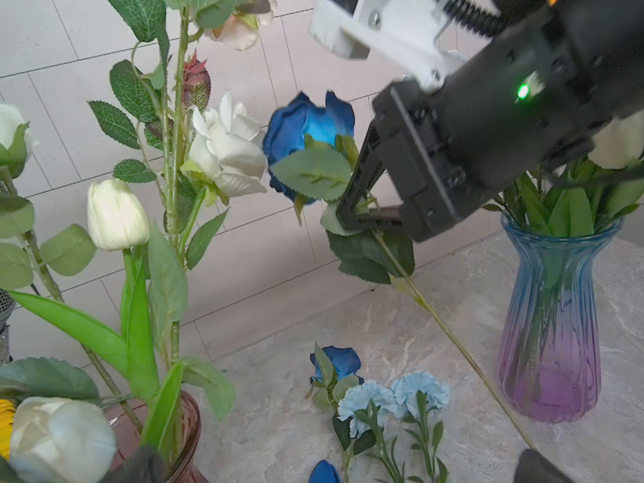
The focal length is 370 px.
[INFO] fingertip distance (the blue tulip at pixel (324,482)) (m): 0.336
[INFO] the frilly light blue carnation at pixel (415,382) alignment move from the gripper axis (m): right: 0.090 / down: 0.249
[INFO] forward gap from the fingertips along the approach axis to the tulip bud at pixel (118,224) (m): 0.148
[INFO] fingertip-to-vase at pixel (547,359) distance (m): 0.369
